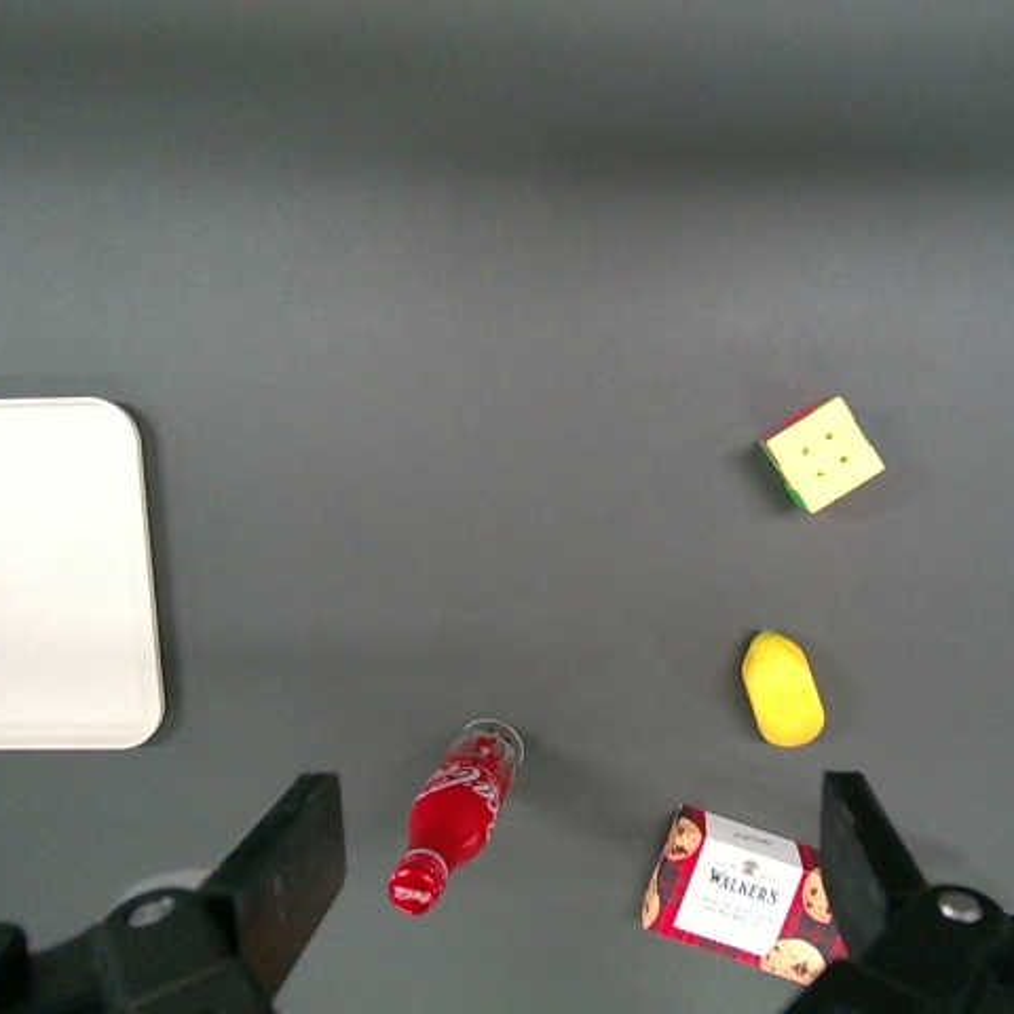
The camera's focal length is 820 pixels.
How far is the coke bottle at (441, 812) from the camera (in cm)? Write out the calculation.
Real size: about 5.2 cm
Edges: (414, 802), (491, 833)
Size in the image = sqrt((491 - 414)^2 + (833 - 802)^2) = 83 px
Depth = focal length * real size / size in the image = 820 * 5.2 / 83 = 51.4 cm
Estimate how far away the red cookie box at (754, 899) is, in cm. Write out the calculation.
Real size: about 9.0 cm
Edges: (734, 958), (776, 836)
Size in the image = sqrt((776 - 734)^2 + (958 - 836)^2) = 129 px
Depth = focal length * real size / size in the image = 820 * 9.0 / 129 = 57.2 cm
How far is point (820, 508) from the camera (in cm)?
53.2
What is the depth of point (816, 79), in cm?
55.9
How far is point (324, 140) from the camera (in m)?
0.574
